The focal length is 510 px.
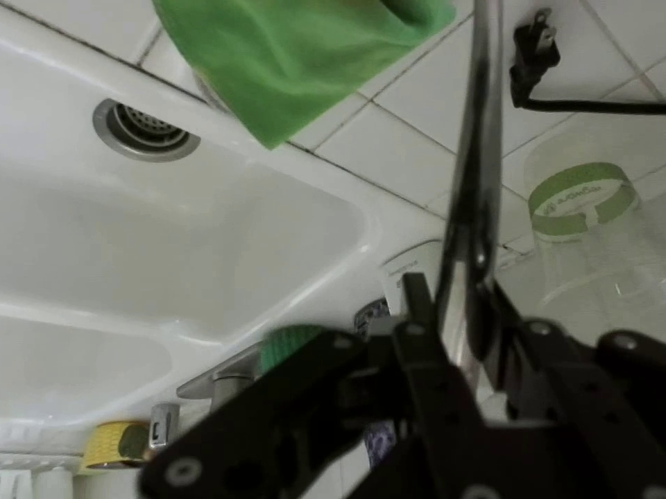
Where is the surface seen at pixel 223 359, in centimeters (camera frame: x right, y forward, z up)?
(-13.9, 65.5, -14.0)

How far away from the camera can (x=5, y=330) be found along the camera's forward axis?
2.548ft

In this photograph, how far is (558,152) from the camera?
0.332 m

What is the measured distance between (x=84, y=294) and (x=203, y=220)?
0.172 metres

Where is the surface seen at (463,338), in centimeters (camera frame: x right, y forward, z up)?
(4.0, 15.3, -2.7)

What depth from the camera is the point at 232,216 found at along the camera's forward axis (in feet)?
2.164

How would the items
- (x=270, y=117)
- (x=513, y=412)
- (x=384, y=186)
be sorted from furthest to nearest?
(x=384, y=186) > (x=270, y=117) > (x=513, y=412)

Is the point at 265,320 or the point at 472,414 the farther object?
the point at 265,320

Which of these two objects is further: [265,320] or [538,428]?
[265,320]

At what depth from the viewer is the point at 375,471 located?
0.085 meters

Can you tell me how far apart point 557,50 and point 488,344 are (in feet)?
0.588

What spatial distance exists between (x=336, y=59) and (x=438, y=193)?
17.0 cm

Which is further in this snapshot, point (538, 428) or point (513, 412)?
point (513, 412)

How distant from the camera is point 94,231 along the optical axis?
0.632 m

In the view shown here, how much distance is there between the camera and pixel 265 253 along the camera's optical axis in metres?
0.581

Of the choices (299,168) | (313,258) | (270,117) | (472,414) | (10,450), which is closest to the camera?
(472,414)

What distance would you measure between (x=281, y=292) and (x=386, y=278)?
13.0 cm

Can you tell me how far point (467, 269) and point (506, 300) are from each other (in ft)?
0.047

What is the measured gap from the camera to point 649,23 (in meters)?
0.259

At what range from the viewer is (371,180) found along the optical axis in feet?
1.196

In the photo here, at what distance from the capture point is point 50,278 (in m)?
0.580

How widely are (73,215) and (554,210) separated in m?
0.544

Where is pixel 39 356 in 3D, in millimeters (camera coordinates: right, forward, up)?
(-462, 829, -170)
